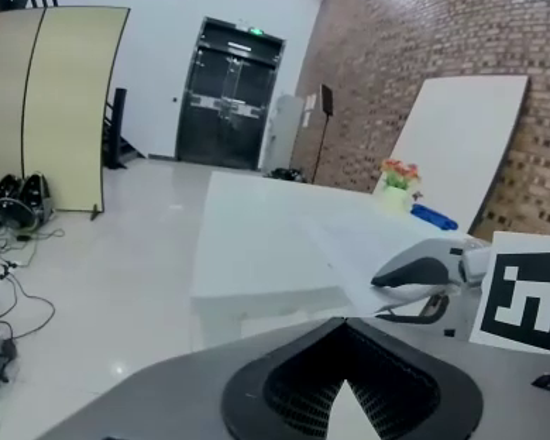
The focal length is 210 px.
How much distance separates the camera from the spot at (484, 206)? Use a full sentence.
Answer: The spot at (484, 206) sits 80.8 centimeters from the camera.
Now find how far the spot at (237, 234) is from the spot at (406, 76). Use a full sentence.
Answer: The spot at (237, 234) lies at a distance from the spot at (406, 76) of about 229.5 centimeters.
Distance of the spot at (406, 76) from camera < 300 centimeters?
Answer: yep
